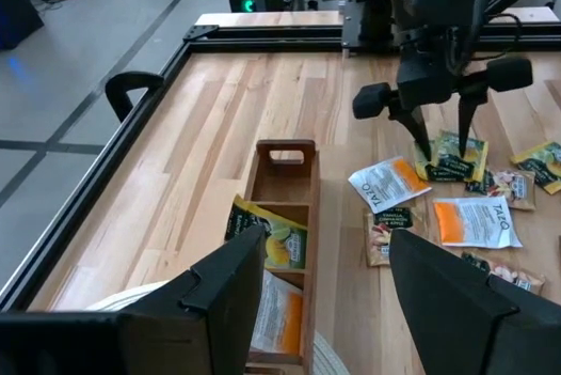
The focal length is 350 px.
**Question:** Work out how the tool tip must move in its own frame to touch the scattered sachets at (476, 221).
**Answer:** 181 mm right / 112 mm down / 249 mm forward.

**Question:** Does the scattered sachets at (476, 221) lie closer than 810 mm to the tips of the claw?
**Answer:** Yes.

